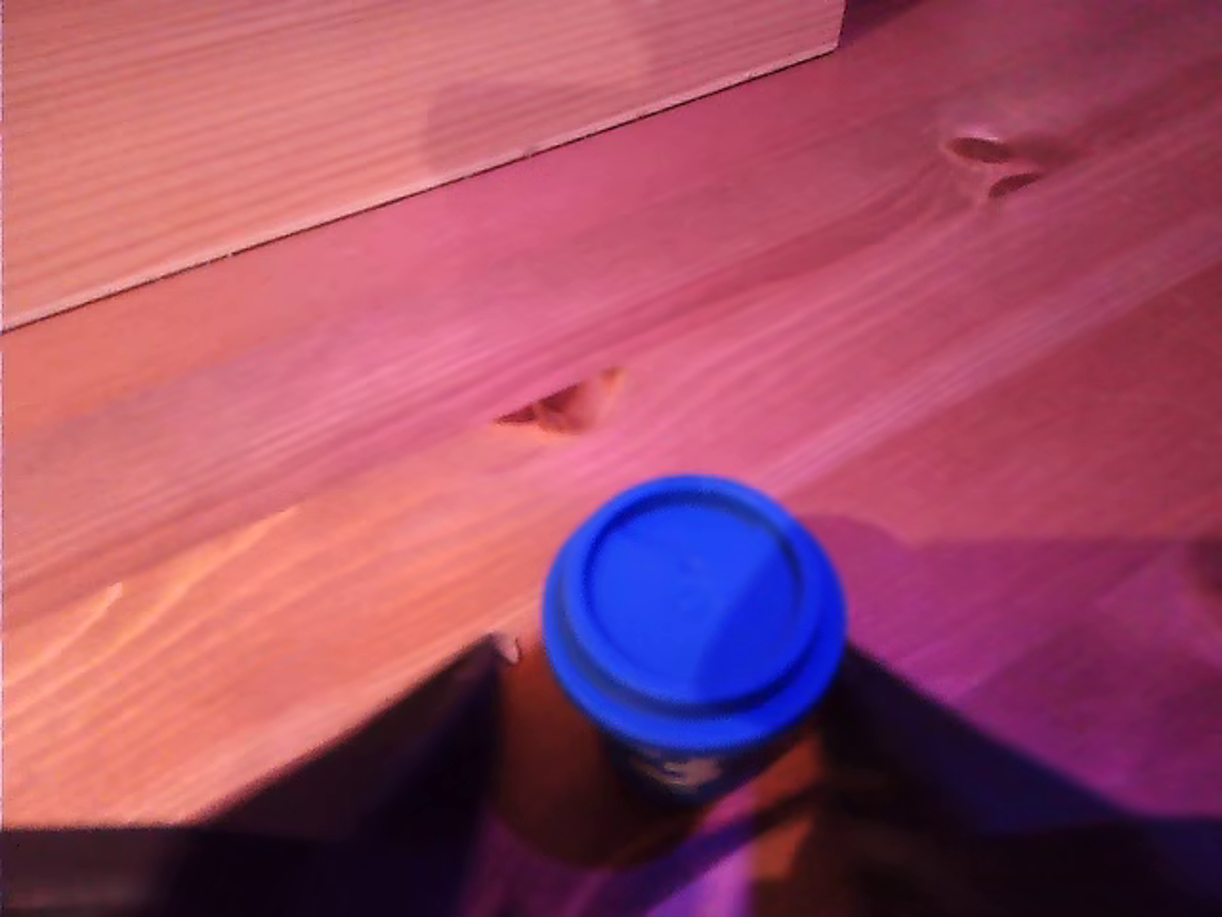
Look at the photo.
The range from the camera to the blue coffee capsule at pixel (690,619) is 3.8 inches.
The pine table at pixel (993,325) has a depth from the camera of 7.3 inches.
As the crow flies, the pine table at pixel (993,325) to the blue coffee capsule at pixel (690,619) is 4.9 inches.
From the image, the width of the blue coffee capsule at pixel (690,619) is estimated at 1.3 inches.
